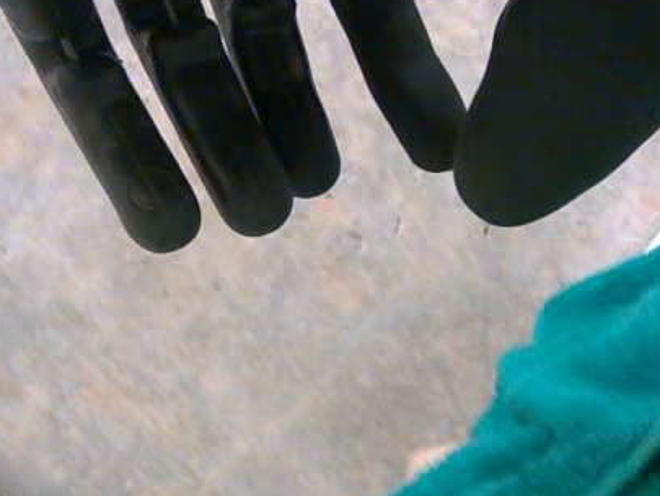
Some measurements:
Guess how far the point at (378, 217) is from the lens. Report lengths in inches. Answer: Approximately 18.3 in.
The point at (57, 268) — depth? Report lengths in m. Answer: I'd estimate 0.446 m.
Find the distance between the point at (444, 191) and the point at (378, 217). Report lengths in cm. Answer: Somewhere around 5.2 cm.
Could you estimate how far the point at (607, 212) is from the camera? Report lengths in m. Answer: 0.477 m or so.
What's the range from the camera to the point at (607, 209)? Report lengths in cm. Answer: Somewhere near 47.7 cm.
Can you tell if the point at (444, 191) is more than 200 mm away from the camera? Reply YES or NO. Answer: YES.
